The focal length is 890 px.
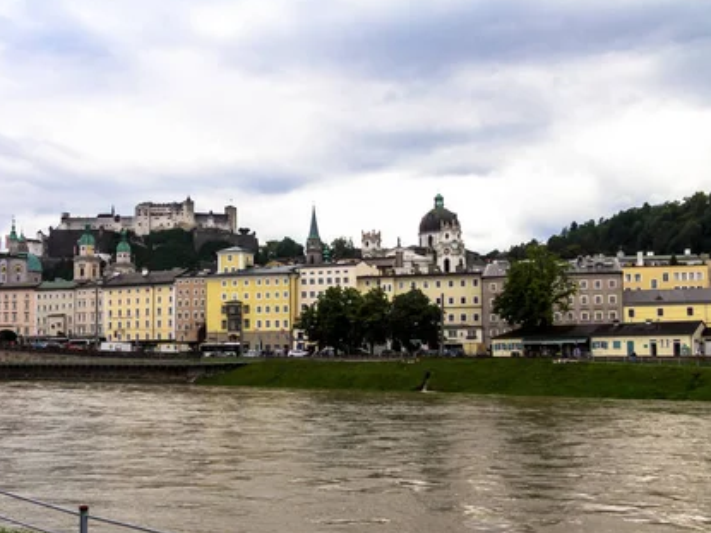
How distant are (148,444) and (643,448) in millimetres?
20230

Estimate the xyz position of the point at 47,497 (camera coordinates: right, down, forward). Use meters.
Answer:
(-8.40, 6.31, 23.82)

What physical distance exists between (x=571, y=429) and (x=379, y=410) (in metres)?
16.1

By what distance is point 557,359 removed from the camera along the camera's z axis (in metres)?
79.6

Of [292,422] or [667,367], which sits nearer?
[292,422]

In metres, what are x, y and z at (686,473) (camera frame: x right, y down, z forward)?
(10.68, 6.72, 29.25)

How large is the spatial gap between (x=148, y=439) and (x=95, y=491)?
1452cm

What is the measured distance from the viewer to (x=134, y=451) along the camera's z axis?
34743 millimetres

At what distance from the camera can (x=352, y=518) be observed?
2175 cm

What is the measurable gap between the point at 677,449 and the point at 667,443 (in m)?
2.34

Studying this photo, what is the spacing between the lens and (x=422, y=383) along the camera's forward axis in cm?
7762

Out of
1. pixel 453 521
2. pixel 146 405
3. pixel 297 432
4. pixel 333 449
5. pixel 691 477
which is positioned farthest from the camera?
pixel 146 405

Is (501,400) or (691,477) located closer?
(691,477)

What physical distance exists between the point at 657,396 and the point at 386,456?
121ft

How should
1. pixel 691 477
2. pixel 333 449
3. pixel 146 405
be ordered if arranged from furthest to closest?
pixel 146 405 > pixel 333 449 > pixel 691 477

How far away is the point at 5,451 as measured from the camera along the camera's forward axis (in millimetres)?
34961

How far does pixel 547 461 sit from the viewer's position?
31.7m

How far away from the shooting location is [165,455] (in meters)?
33.6

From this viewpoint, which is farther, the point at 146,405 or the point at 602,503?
the point at 146,405

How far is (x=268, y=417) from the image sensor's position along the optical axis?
5118cm

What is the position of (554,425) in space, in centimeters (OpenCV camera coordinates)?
(988, 796, 4480)

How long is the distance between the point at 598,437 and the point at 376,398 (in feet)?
102

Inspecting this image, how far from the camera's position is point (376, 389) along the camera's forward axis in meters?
78.4
